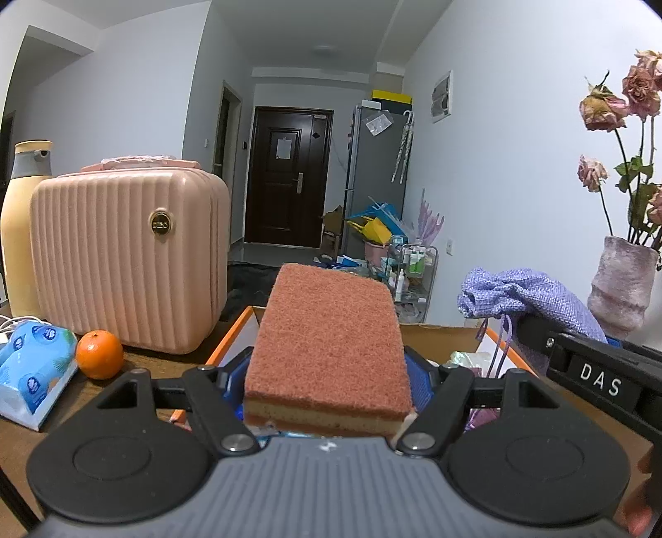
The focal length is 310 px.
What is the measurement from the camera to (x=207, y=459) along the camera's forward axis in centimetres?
5.1

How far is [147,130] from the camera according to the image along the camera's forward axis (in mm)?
2132

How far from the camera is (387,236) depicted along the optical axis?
2492 millimetres

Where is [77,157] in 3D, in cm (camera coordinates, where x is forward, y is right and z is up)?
(211.9, -248.3, 117.7)

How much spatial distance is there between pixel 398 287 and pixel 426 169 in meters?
0.985

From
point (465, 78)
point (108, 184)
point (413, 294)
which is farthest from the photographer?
point (413, 294)

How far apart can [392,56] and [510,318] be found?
3.616m

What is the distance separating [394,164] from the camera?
2.760m

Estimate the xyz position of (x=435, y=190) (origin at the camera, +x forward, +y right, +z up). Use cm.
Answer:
(203.9, 74.2, 60.8)

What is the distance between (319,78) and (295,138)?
38.49 inches

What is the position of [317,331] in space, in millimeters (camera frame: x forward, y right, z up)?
(139, -6, -25)

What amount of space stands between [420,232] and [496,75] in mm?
1357

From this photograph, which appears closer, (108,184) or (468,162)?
(108,184)

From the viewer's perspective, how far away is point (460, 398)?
3.12 inches

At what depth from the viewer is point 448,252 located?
1744 mm

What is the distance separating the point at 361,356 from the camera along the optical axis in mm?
129

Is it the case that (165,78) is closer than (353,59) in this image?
Yes

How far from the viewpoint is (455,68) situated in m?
1.578

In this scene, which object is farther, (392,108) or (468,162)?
(392,108)

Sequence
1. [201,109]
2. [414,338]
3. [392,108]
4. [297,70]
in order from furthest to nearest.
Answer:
1. [297,70]
2. [392,108]
3. [201,109]
4. [414,338]

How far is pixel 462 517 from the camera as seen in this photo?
36 mm

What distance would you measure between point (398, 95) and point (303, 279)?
3.168 m

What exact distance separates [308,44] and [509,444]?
399.8cm
